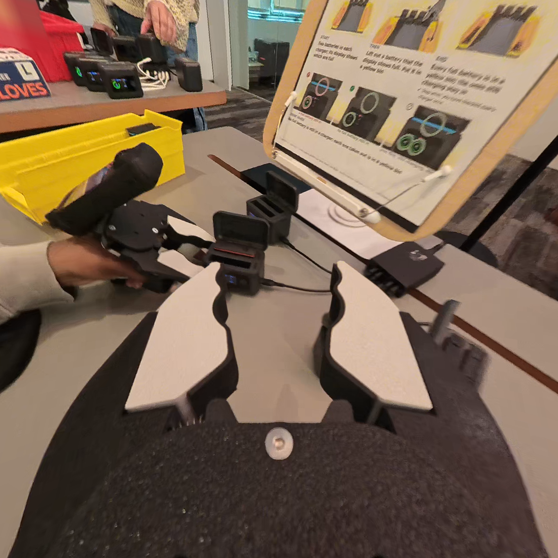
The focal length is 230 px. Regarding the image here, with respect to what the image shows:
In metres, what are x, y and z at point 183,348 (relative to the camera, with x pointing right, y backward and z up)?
(-0.031, -0.075, -0.022)

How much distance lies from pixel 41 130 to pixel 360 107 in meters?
0.653

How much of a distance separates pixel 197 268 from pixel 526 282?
1863mm

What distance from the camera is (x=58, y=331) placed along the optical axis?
0.276 meters

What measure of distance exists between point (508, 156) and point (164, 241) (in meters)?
3.929

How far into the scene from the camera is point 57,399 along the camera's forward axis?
231mm

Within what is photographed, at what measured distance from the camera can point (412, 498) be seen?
0.138 feet

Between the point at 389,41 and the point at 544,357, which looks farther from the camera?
the point at 544,357

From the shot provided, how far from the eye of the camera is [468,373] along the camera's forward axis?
0.732 feet

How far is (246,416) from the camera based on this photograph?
0.767 ft

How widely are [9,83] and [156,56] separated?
37.4cm

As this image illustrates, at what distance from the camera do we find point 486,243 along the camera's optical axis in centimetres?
156.9

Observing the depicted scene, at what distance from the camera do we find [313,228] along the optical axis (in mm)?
445

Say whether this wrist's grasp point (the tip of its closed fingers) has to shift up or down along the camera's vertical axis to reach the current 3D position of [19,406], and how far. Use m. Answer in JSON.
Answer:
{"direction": "down", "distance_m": 0.131}

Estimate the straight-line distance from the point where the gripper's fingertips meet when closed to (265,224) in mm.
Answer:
173

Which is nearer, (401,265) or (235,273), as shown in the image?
(235,273)

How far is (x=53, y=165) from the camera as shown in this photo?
0.328m

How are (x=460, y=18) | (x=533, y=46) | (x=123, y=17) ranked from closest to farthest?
(x=533, y=46), (x=460, y=18), (x=123, y=17)

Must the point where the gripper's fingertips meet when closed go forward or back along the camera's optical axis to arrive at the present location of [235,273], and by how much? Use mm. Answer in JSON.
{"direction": "forward", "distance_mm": 154}

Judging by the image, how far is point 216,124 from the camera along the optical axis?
261.4cm

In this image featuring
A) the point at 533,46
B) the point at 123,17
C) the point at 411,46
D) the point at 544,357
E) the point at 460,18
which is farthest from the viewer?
the point at 123,17

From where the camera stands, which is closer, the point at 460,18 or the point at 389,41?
the point at 460,18

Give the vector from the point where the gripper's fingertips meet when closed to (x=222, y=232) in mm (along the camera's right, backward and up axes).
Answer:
(-79, -184, 57)

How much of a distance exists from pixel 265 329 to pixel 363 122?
29.3 centimetres

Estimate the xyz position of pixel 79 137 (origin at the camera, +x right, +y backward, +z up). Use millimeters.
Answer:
(-354, -416, 251)

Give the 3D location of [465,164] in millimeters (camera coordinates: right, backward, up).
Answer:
(189, -237, 116)

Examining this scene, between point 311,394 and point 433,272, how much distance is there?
10.42 inches
